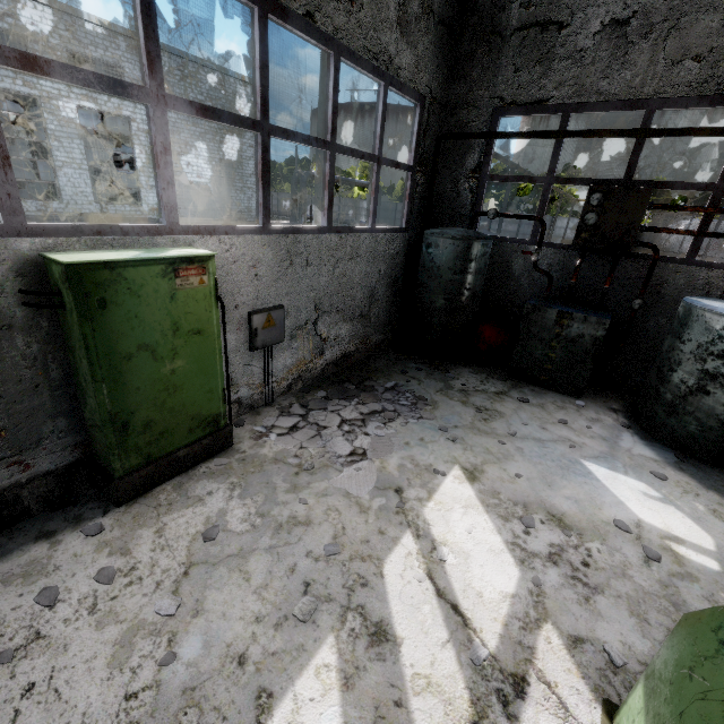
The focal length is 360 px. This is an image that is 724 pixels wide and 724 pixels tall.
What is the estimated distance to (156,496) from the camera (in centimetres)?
394

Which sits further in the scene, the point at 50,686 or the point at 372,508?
the point at 372,508

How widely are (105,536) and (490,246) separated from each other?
7557mm

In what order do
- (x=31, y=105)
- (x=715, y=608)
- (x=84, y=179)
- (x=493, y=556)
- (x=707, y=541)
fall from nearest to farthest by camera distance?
1. (x=715, y=608)
2. (x=493, y=556)
3. (x=707, y=541)
4. (x=84, y=179)
5. (x=31, y=105)

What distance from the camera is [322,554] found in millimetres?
3457

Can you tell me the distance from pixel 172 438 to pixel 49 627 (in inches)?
69.9

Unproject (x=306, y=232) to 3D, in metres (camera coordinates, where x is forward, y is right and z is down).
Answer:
(5.52, -0.85, -1.97)

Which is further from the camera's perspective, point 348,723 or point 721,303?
point 721,303

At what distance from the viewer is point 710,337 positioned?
5113 mm

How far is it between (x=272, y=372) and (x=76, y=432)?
2564 millimetres

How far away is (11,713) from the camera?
226 centimetres

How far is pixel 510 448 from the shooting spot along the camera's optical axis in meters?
5.32

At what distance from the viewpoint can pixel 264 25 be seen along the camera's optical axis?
4.05 m

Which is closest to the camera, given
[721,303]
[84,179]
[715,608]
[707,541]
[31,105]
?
[715,608]

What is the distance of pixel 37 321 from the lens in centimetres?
315

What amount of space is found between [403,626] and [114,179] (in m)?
34.8

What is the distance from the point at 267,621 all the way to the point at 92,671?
1171 millimetres

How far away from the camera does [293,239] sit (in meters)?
5.29

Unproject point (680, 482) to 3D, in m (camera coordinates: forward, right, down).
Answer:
(4.93, 4.34, 1.64)

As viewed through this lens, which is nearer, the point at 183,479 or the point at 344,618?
the point at 344,618

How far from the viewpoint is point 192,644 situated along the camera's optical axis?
269cm

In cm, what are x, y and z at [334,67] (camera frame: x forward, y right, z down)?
(503, -39, -410)

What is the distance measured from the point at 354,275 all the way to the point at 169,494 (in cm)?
464
